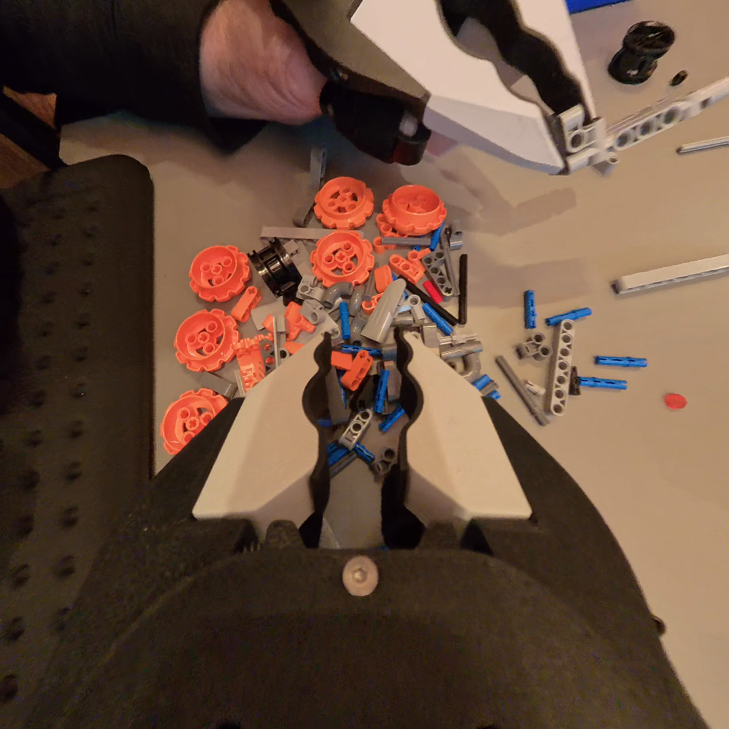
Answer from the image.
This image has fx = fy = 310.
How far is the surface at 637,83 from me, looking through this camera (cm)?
about 22.2 cm

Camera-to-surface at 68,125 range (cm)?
about 25.9 cm

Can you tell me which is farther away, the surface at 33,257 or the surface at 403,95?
the surface at 33,257

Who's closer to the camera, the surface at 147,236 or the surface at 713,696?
the surface at 713,696

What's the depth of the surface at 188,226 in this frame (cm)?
about 22.0 cm

